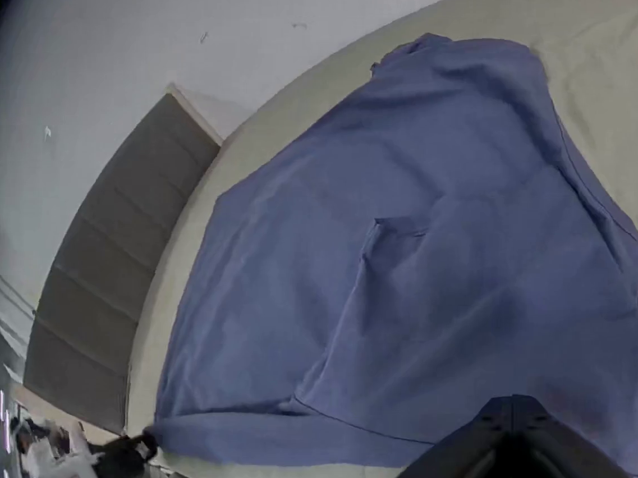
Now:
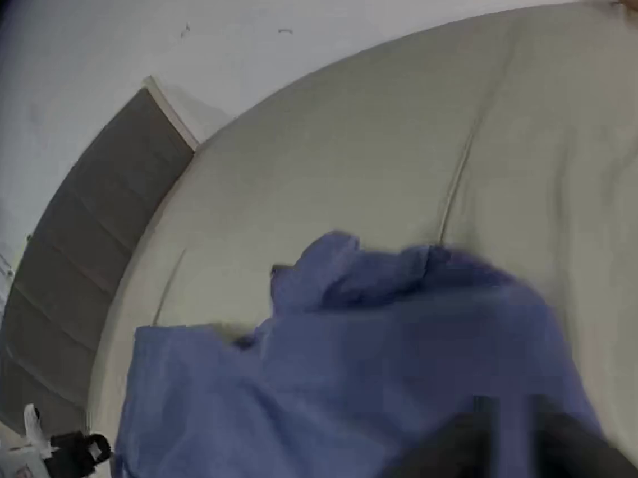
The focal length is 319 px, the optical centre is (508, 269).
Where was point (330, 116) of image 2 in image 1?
[358, 69]
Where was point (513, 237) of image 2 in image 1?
hidden
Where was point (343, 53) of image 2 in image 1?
[354, 37]
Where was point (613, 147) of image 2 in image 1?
[566, 35]
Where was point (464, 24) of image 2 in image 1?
out of view
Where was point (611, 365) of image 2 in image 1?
[570, 109]
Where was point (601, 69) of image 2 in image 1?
[561, 3]
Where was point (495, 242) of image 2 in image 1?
hidden
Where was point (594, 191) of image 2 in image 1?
[554, 52]
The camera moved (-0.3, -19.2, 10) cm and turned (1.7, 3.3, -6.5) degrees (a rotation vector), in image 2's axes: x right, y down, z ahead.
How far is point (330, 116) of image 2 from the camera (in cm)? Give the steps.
Same point in image 1: (358, 69)
Lens distortion: too large to triangulate
Estimated depth ≈ 44.8 cm
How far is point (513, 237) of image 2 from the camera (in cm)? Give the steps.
Same point in image 1: hidden, so can't triangulate
Estimated depth ≈ 24.0 cm
